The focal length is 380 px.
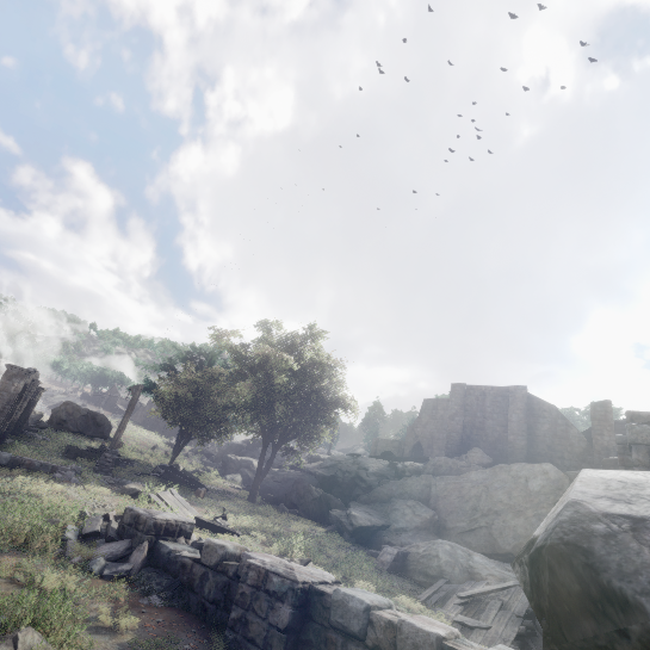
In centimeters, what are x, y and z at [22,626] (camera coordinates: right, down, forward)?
(-392, 394, 500)

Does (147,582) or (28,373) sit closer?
(147,582)

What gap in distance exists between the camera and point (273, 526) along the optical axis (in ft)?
60.9

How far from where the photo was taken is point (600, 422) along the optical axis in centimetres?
2668

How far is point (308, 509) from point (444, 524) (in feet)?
31.6

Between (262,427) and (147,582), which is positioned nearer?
(147,582)

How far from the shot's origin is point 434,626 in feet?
17.4

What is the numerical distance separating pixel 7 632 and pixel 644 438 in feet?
36.7

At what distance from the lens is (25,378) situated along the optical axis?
65.8 ft

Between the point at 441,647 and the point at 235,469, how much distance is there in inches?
1529

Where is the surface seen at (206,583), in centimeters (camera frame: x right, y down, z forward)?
(-234, 517, 762)

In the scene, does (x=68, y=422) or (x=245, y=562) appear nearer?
(x=245, y=562)

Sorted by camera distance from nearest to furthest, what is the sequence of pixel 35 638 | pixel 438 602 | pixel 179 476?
pixel 35 638
pixel 438 602
pixel 179 476

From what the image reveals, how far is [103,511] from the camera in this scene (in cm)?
1285

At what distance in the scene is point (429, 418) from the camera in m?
49.8

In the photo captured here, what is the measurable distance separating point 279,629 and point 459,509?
2161 cm

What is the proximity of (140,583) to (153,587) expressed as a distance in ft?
1.45

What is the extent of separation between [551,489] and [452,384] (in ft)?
40.6

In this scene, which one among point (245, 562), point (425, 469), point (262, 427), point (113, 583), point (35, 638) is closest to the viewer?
point (35, 638)

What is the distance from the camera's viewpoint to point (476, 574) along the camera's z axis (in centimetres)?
1637

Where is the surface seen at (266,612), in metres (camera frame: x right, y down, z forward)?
(-0.95, 4.69, 6.22)

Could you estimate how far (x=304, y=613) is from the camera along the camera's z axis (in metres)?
6.19

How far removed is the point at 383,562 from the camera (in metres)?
17.6
